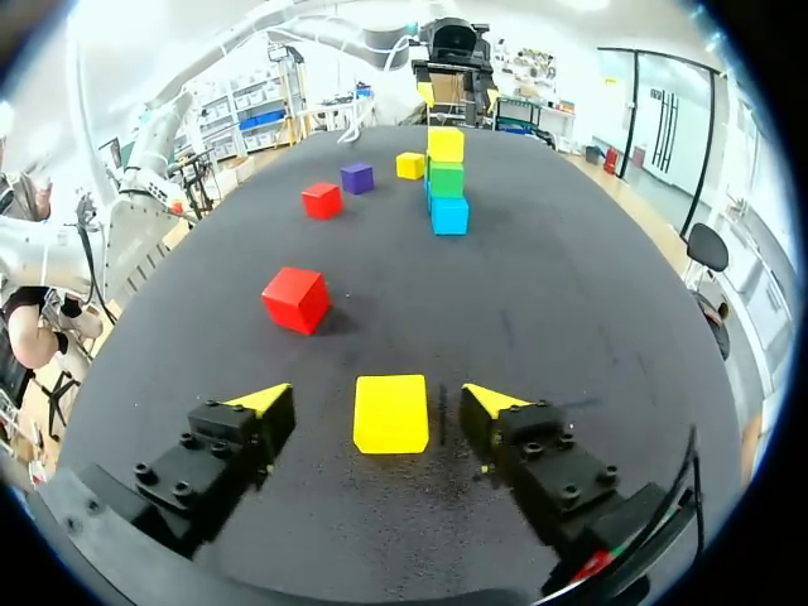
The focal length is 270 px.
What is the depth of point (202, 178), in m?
1.16
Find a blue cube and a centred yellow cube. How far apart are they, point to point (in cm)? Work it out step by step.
Blue cube: at (450, 211), depth ≈ 22.6 cm
Centred yellow cube: at (392, 426), depth ≈ 9.8 cm
Offset in the image plane ≈ 13.8 cm
Depth offset = 22.6 − 9.8 = 12.8 cm
Total distance = √(offset in the image plane² + depth offset²) = √(13.8² + 12.8²) = 18.8 cm
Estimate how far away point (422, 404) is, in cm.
10.4
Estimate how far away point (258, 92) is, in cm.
311.6
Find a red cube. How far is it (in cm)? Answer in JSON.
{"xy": [296, 296], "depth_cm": 15.2}
